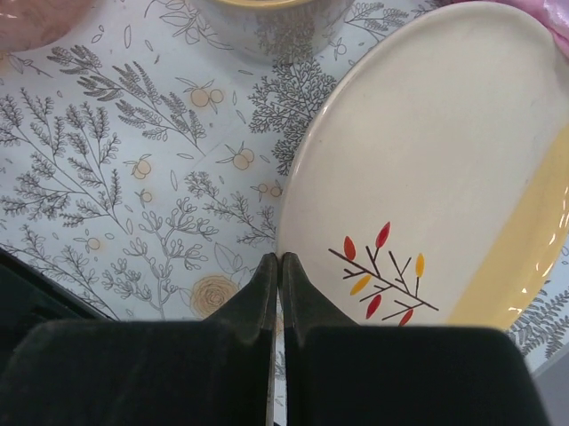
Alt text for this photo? A black gripper at the rim of a cream plate with a leafy sprig design, on a botanical-print surface.
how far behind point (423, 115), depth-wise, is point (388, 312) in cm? 3.2 cm
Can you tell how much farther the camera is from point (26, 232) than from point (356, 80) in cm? 10.0 cm
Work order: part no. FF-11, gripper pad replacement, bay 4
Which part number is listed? FF-11
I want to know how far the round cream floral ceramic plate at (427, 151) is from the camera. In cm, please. 16.5 cm
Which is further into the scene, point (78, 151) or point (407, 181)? point (78, 151)
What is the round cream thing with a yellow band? It is a plate decorated with a sprig of red and yellow leaves.
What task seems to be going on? Grasping a plate by its rim
